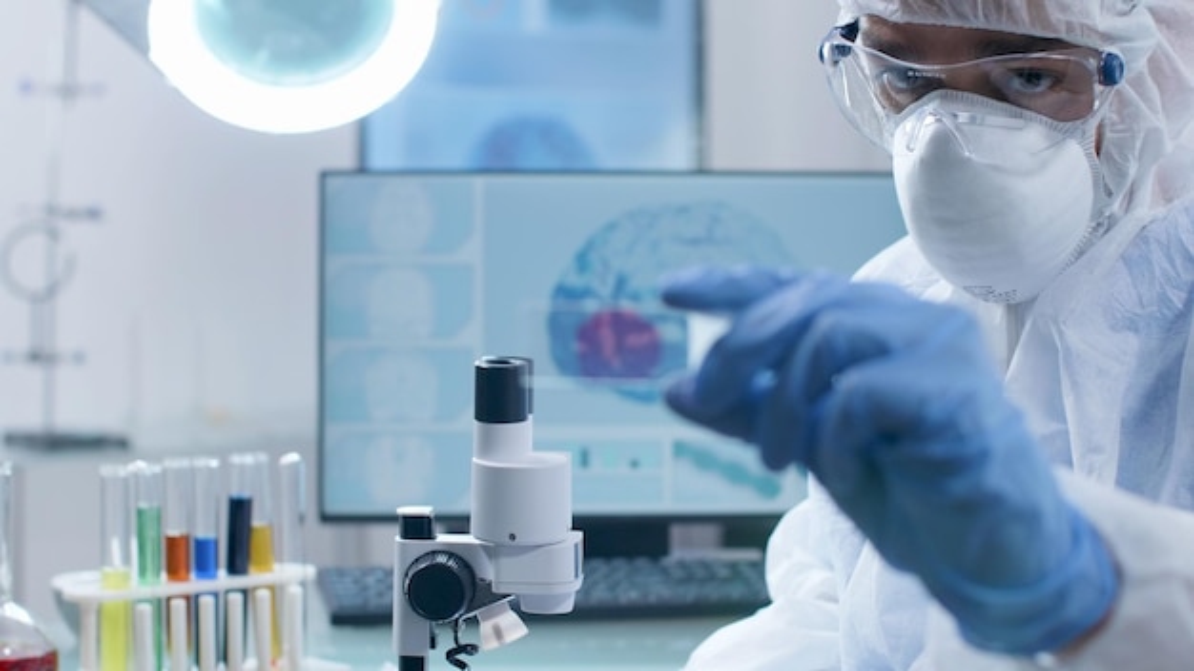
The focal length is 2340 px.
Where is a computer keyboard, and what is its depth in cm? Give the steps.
Position in the image: (596, 591)
Opposite edges: (321, 591), (763, 584)
Apparent size = sqrt((763 - 321)**2 + (591 - 584)**2) = 442 px
Physical size ~ 32.9 cm
Depth = focal length * physical size / apparent size = 2340 * 32.9 / 442 = 174.2 cm
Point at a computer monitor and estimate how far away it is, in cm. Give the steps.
Position in the image: (565, 321)
Opposite edges: (319, 372), (903, 229)
Apparent size = sqrt((903 - 319)**2 + (372 - 229)**2) = 601 px
Physical size ~ 46.2 cm
Depth = focal length * physical size / apparent size = 2340 * 46.2 / 601 = 179.9 cm
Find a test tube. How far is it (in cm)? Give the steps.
Position in the image: (237, 548)
Opposite edges: (229, 668), (243, 454)
Apparent size = sqrt((243 - 229)**2 + (668 - 454)**2) = 214 px
Physical size ~ 13.1 cm
Depth = focal length * physical size / apparent size = 2340 * 13.1 / 214 = 143.2 cm
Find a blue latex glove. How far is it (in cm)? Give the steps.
Position in the image: (901, 445)
Opposite edges: (695, 269), (1099, 616)
Apparent size = sqrt((1099 - 695)**2 + (616 - 269)**2) = 533 px
Physical size ~ 23.8 cm
Depth = focal length * physical size / apparent size = 2340 * 23.8 / 533 = 104.5 cm
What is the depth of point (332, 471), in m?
1.791
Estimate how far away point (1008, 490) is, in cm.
104.5
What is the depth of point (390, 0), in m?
1.296
